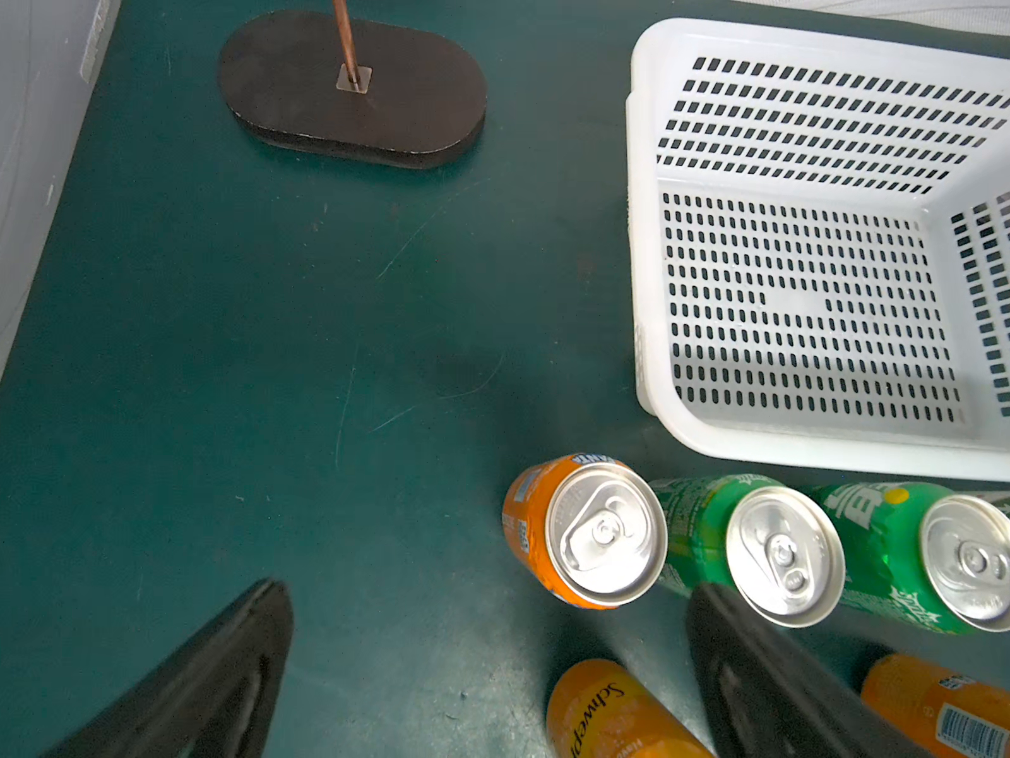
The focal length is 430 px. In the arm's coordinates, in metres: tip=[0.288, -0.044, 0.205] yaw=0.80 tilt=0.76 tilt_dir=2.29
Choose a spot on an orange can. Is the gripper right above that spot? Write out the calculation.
Orange can: at (961, 717)
Spot straight below the gripper: (466, 539)
Gap right in the picture ≈ 0.260 m
Gap up in the picture ≈ -0.080 m
Picture right, in the arm's axes = (cos(yaw), sin(yaw)) = (cos(0.80), sin(0.80)) = (0.697, 0.717)
Picture up, in the arm's axes = (-sin(yaw), cos(yaw)) = (-0.717, 0.697)
Move = gap right · picture right + gap up · picture up = 0.260 · (0.697, 0.717) + (-0.080) · (-0.717, 0.697) = (0.239, 0.131) m
New position = tip + move = (0.288, -0.044) + (0.239, 0.131) = (0.527, 0.087) m
Distance to move = √(0.239² + 0.131²) = 0.273 m
Lined up (within 0.02 m)? 0.273 ≥ 0.02, so no
